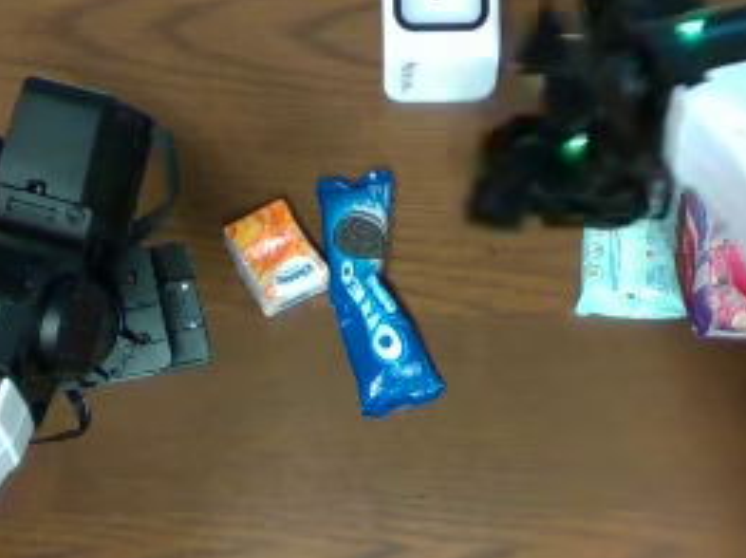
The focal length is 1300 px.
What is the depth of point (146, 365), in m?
0.66
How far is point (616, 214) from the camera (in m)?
0.83
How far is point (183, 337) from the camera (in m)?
0.68
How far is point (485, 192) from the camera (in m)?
0.88
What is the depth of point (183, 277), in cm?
68.6
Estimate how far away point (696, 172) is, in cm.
64.7
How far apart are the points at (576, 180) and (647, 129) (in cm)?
11.7
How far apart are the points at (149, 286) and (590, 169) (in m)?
0.29
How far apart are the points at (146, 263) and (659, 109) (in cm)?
27.1
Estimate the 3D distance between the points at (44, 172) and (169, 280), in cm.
15.9
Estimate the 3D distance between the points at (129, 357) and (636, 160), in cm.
31.5
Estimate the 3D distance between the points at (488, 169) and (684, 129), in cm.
23.5
